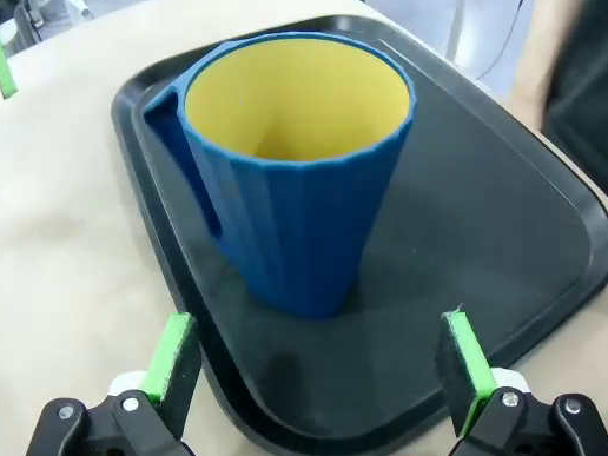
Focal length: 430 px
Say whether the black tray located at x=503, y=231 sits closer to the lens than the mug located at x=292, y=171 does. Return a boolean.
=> False
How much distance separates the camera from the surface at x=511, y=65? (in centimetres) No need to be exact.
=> It's roughly 199cm from the lens.
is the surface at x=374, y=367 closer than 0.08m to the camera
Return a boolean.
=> False
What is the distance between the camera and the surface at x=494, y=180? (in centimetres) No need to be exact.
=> Maybe 27cm.
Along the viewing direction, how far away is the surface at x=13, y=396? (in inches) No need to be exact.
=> Somewhere near 7in.
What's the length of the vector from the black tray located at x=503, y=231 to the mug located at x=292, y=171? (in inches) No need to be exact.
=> Close to 7in.
